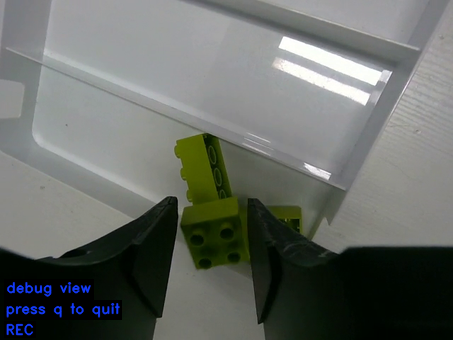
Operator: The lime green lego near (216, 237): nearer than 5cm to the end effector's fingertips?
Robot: yes
